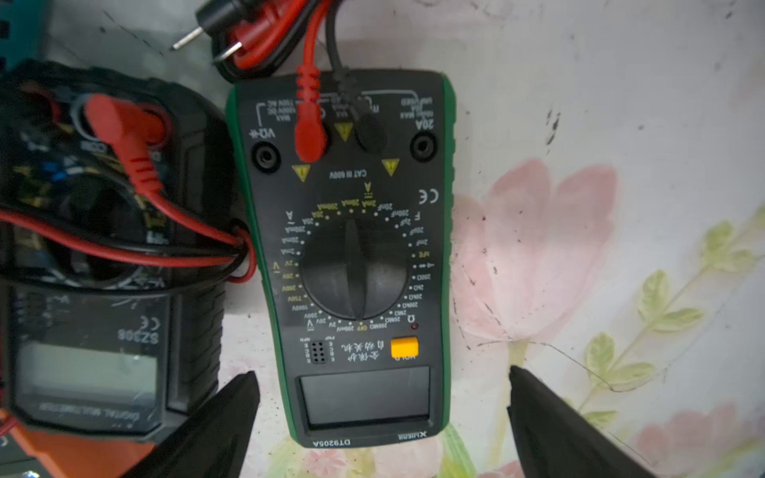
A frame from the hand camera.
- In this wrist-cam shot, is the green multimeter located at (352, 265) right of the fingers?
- nope
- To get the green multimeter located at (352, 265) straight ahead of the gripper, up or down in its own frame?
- up
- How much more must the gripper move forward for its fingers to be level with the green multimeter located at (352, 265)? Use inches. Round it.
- 1 inch
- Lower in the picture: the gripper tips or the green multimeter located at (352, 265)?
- the gripper tips
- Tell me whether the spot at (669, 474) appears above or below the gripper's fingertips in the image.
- below
